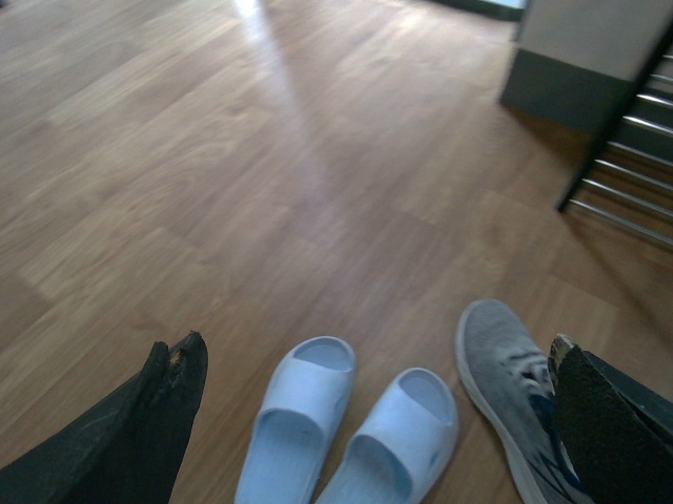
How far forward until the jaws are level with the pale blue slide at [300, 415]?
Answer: It's 0.227 m.
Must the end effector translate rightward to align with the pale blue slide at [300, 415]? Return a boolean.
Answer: false
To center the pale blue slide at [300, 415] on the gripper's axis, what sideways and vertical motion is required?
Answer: Move the gripper 0.047 m to the left and 0.301 m down.
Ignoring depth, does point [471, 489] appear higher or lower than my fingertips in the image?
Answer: In the image, point [471, 489] appears lower than the fingertips.
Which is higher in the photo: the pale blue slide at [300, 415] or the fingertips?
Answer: The fingertips are higher in the photo.
